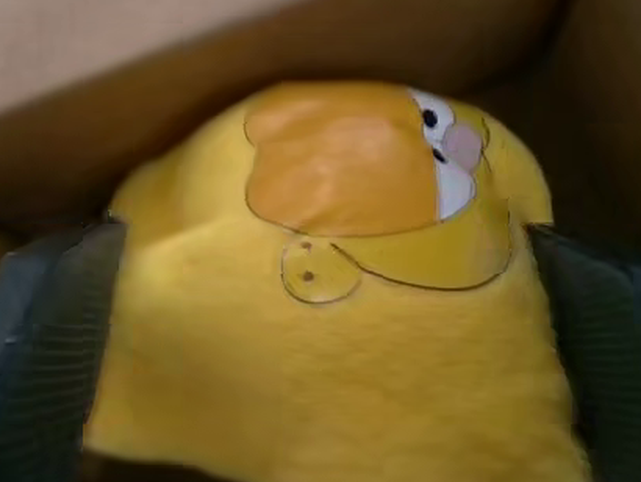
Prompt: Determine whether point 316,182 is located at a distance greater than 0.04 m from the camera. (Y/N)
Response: Y.

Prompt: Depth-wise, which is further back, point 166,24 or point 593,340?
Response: Point 166,24.

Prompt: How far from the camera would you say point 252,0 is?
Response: 0.107 m.

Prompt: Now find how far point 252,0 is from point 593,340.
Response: 0.078 m.

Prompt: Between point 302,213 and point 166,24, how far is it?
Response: 0.045 m.

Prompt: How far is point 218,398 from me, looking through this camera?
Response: 0.094 m.

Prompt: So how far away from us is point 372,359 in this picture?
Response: 0.090 m.

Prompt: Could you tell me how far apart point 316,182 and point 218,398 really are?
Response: 0.037 m.

